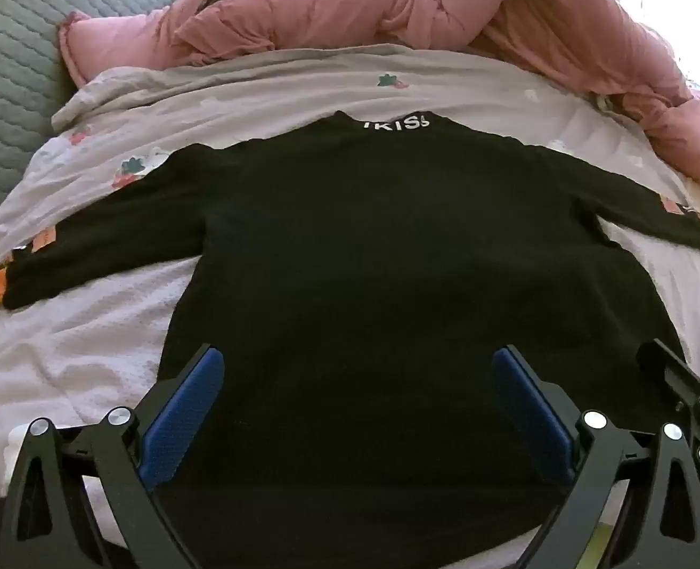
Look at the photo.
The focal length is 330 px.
What's the depth to the black sweater at (382, 267)?
Options: 24 cm | 14 cm

24 cm

Would pixel (416, 185) be farther from the viewpoint than pixel (336, 32)?
Options: Yes | No

No

Quick one: depth of the rumpled pink quilt at (541, 27)?
Options: 45 cm | 29 cm | 19 cm | 12 cm

45 cm

